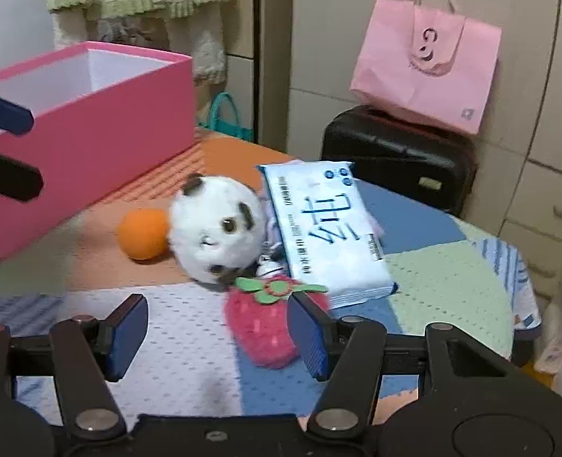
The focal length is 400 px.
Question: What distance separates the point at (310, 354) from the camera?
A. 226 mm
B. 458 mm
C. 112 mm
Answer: C

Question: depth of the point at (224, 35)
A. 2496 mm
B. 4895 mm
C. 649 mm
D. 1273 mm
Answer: D

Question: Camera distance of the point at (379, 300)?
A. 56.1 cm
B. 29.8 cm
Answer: B

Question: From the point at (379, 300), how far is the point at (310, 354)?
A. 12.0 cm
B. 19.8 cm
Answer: B

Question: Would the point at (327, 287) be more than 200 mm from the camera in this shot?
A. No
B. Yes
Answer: B

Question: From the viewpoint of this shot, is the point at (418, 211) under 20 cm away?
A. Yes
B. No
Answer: B

